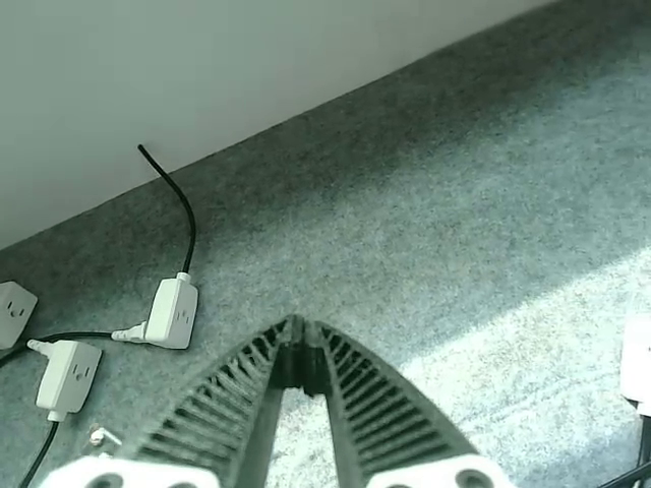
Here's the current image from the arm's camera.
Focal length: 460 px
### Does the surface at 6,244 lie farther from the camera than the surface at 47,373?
Yes.

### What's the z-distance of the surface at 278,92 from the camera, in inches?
Roughly 15.9 inches.

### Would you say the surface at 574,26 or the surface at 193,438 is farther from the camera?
The surface at 574,26.

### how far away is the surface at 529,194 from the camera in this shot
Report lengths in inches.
Roughly 14.2 inches.

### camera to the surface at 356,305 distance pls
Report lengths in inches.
Roughly 13.6 inches.

